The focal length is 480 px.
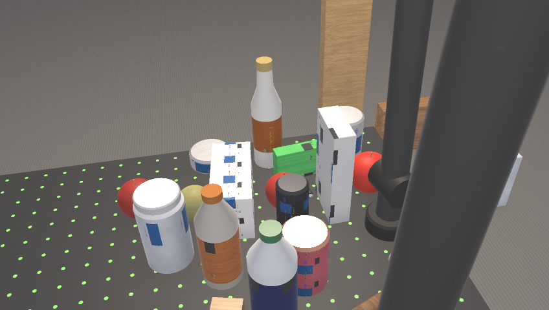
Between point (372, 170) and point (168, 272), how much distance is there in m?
0.37

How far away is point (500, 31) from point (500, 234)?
6.622 ft

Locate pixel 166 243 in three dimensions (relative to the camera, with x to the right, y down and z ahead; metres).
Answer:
(-0.165, 0.137, 0.743)

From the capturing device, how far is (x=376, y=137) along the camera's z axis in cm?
108.1

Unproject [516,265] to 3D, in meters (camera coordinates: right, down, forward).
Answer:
(0.931, 0.427, 1.864)

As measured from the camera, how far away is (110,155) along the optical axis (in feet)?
8.25

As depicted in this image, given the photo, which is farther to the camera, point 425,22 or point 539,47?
point 425,22

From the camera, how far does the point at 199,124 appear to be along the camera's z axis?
2725mm

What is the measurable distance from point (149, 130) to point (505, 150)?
2.59 m

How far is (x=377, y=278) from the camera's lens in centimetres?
77.1

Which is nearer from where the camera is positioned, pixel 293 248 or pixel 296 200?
pixel 293 248

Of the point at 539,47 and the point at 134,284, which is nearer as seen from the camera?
the point at 539,47

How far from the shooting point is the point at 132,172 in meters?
1.01

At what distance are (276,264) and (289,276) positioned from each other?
0.03 metres

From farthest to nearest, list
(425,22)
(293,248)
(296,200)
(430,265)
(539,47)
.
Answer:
(296,200), (293,248), (425,22), (430,265), (539,47)

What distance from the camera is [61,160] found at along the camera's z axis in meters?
2.49

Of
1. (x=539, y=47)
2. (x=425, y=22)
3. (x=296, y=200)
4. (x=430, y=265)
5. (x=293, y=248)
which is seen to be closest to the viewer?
(x=539, y=47)

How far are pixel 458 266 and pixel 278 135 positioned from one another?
701 millimetres

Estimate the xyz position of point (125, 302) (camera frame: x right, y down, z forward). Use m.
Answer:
(-0.231, 0.229, 0.749)

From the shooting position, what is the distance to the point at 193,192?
0.85 m

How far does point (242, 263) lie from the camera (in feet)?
2.55

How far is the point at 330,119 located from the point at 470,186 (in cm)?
56.1

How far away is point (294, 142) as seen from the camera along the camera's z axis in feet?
3.53
